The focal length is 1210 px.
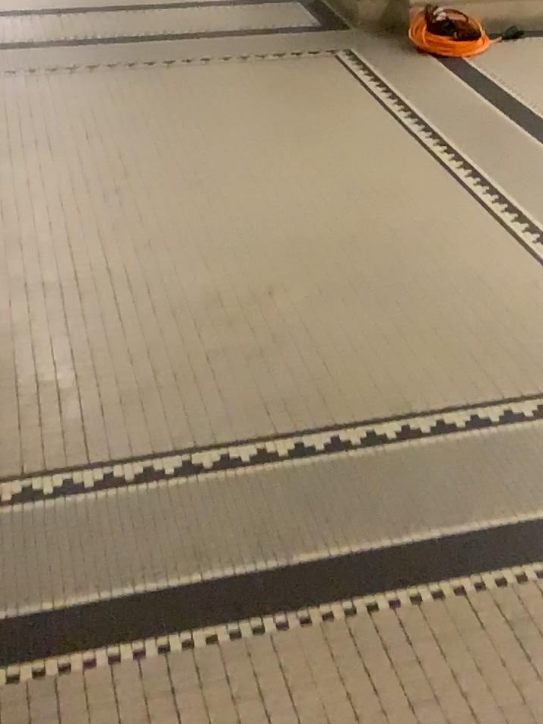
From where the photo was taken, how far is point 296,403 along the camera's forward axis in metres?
2.76

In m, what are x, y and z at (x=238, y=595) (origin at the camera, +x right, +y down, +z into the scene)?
(-0.06, 0.41, 2.18)

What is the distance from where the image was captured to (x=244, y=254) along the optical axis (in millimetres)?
3453

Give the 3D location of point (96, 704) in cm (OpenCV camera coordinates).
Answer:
(-27, 54, 198)

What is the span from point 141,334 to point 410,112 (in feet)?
6.36

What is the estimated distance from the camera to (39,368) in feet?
9.54

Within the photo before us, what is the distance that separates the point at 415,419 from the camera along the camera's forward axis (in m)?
2.69

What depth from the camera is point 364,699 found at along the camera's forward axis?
77.3 inches

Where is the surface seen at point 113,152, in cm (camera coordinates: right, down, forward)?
(-55, -73, 420)

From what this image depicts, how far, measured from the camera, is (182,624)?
6.97 feet

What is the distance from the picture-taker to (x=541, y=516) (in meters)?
2.36

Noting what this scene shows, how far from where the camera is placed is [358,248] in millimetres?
3472

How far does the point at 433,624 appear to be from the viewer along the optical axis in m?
2.11
